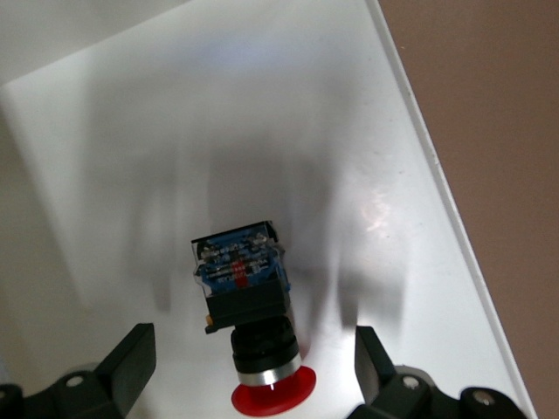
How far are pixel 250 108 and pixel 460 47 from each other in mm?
227

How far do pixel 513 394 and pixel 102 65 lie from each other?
25.8 cm

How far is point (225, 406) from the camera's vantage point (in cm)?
17.4

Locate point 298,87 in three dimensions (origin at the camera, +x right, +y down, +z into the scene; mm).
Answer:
(8, -60, 164)

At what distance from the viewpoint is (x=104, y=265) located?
0.18m

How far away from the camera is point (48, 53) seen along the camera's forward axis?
0.17m

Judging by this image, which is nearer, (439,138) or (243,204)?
(243,204)

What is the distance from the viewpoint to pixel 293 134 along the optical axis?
16.5 cm

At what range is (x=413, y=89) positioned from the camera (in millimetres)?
294

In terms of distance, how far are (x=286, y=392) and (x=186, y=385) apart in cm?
6.4

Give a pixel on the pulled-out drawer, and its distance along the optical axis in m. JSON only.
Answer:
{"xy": [132, 147], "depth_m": 0.173}

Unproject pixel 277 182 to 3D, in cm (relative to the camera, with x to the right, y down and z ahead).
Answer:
(-0.2, -1.4, 16.7)

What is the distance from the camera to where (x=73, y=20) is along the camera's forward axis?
0.15 metres

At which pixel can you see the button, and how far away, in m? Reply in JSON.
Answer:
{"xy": [249, 324], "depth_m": 0.143}

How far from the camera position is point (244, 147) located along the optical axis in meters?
0.17

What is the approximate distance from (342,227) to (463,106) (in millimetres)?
203

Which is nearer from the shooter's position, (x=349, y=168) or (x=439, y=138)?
(x=349, y=168)

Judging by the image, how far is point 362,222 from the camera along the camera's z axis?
16.4cm
